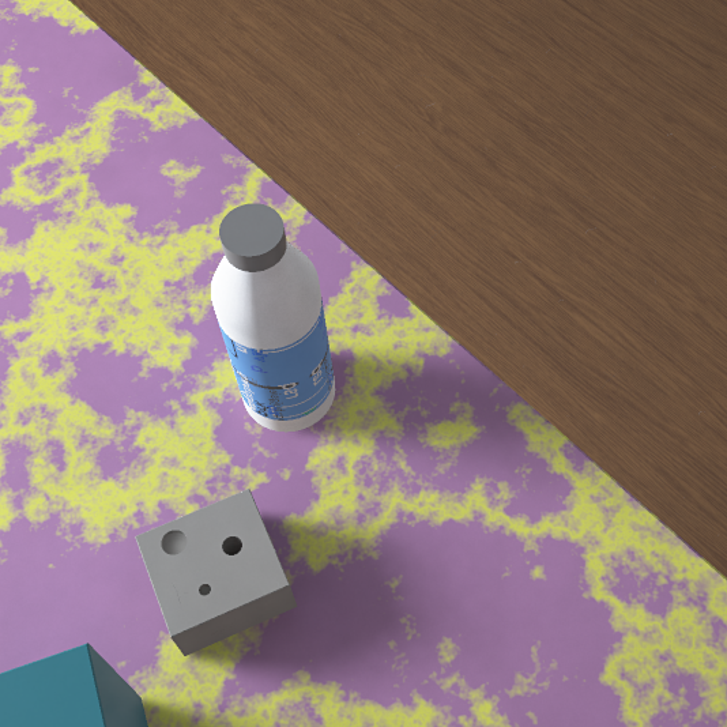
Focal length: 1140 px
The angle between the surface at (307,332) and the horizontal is 90 degrees.
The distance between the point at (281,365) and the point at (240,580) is 11cm.
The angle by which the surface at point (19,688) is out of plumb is 90 degrees.
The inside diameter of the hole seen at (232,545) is 1cm.
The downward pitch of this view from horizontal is 61 degrees.
